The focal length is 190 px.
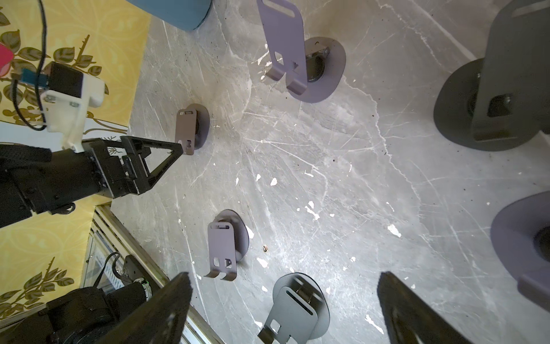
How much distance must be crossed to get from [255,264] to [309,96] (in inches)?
9.96

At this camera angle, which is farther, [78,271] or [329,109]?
[78,271]

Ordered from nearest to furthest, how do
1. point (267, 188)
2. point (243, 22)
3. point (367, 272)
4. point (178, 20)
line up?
1. point (367, 272)
2. point (267, 188)
3. point (243, 22)
4. point (178, 20)

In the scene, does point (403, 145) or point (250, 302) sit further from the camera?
point (250, 302)

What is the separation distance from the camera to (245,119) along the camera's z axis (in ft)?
1.062

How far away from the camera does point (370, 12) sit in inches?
9.36

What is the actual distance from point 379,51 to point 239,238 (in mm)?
316

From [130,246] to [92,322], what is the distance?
18.7cm

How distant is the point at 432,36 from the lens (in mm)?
209

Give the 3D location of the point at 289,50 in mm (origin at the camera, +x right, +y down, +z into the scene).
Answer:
(9, -120, 203)

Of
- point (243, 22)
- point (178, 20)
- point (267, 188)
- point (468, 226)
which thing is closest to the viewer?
point (468, 226)

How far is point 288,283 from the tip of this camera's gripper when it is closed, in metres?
0.213

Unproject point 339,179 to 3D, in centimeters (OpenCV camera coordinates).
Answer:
(7.7, 0.7, 25.1)

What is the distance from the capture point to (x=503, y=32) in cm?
11.8

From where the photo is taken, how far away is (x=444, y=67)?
0.204 metres

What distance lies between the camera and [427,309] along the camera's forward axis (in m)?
0.071

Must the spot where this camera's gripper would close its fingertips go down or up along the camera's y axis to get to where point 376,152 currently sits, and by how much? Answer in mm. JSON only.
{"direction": "up", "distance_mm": 74}

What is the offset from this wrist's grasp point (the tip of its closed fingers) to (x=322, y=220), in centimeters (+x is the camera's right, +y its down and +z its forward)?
(5.6, 0.8, 16.6)

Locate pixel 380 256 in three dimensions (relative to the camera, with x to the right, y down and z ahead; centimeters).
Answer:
(11.8, 9.2, 22.9)

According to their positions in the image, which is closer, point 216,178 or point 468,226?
point 468,226

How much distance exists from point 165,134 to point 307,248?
0.374 metres

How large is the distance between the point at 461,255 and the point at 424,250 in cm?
3.1

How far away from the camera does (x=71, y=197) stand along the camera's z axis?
0.648ft

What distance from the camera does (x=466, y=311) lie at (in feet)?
0.633

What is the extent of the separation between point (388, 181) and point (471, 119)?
9.4cm

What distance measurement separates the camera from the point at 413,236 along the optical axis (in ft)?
0.703

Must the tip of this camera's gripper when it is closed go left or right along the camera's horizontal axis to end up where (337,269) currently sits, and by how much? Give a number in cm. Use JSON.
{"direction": "right", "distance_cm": 7.3}
